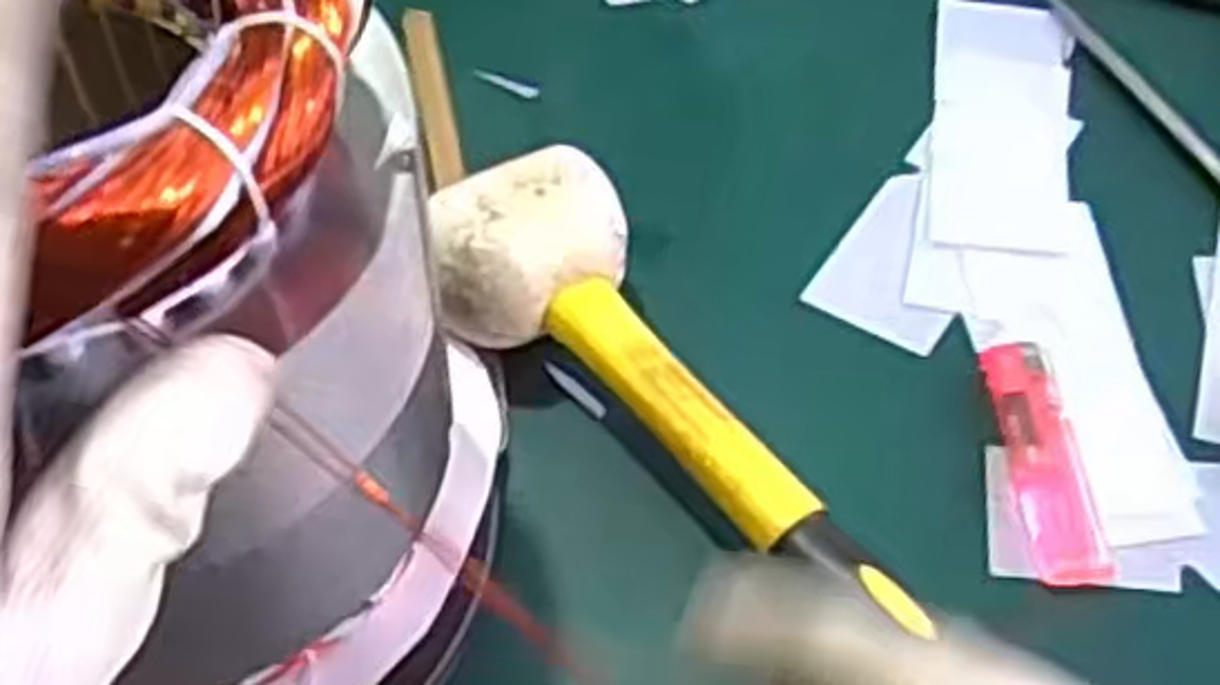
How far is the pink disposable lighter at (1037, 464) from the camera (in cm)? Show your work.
Opposite edges: (1001, 343), (1079, 588)
Real span ≈ 7.3 cm
Span in pixels = √((1079 - 1001)² + (588 - 343)²) = 257 px
Focal length ≈ 1440 px
Distance from the camera = focal length × real span / span in pixels = 1440 × 7.3 / 257 = 40.9 cm
